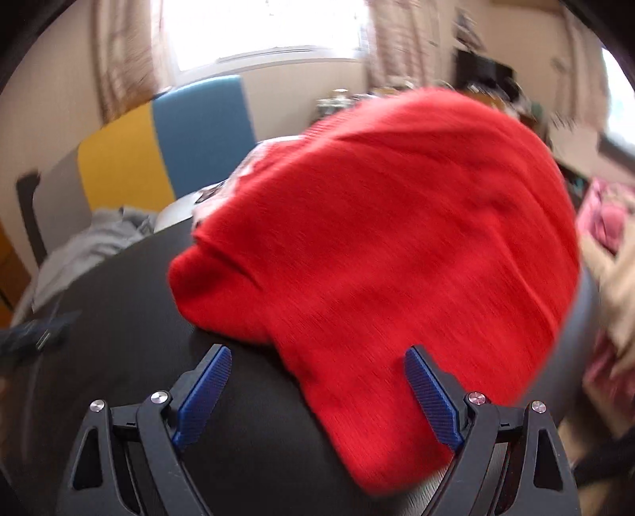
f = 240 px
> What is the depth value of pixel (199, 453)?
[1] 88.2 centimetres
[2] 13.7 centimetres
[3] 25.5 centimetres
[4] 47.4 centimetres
2
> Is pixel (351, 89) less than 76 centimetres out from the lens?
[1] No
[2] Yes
1
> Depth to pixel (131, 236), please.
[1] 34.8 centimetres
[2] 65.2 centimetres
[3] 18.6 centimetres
2
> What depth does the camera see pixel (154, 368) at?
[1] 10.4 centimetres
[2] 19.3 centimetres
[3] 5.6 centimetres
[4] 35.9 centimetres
2
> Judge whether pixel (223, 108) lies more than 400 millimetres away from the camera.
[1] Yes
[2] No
1
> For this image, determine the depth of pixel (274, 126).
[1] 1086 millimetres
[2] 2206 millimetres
1
